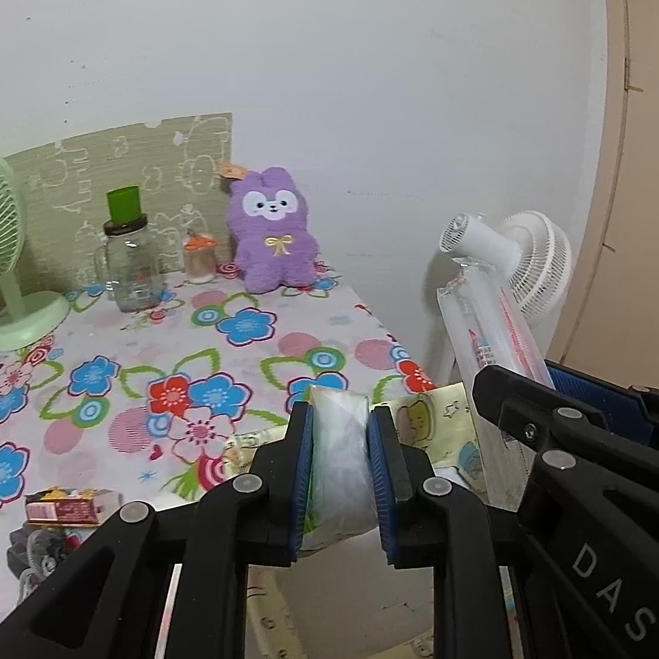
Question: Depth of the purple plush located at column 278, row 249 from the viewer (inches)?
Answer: about 22.2 in

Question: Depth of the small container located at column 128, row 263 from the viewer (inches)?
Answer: about 18.9 in

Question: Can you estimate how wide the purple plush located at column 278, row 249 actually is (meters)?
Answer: about 0.118 m

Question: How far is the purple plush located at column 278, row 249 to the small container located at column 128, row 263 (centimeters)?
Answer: about 23.4 cm

